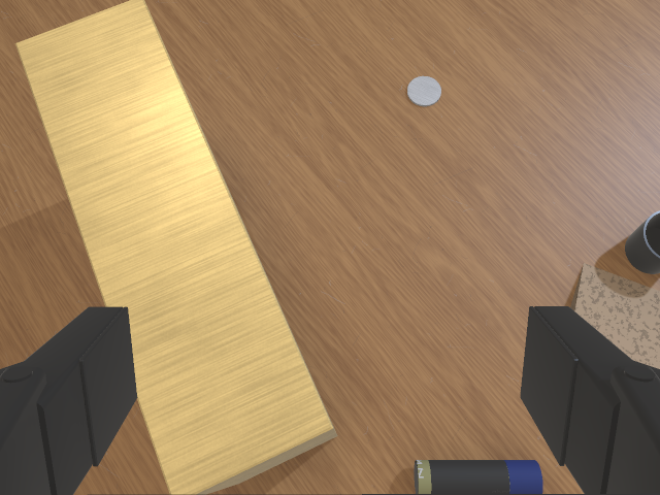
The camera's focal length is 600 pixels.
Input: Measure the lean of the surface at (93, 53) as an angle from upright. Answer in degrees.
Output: 90
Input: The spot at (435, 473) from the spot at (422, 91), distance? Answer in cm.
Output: 26.3
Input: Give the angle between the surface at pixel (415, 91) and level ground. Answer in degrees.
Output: 0
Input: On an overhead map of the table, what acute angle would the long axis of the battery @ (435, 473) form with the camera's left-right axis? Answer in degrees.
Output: 0
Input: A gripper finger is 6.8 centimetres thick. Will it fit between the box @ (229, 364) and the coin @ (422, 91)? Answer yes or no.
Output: yes
